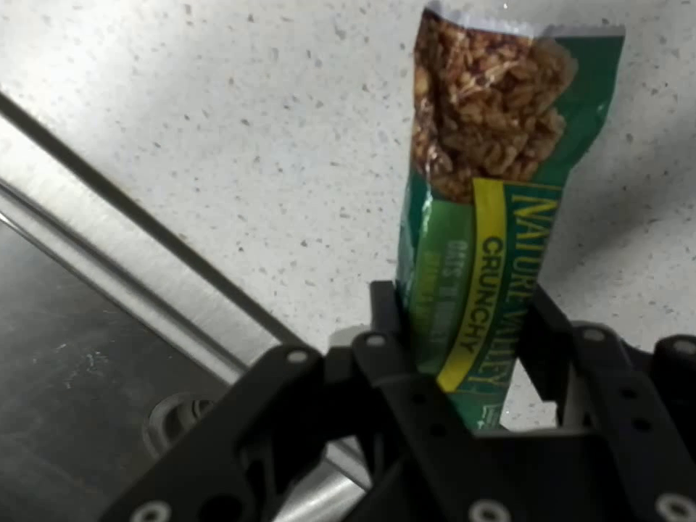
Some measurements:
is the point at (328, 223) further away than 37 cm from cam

no

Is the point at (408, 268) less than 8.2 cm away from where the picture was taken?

no

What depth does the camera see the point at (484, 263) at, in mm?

roughly 134 mm

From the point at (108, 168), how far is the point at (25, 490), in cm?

roughly 43.0 cm

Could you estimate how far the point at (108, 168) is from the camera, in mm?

roughly 211 mm

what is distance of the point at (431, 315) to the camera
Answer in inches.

roughly 5.6 in

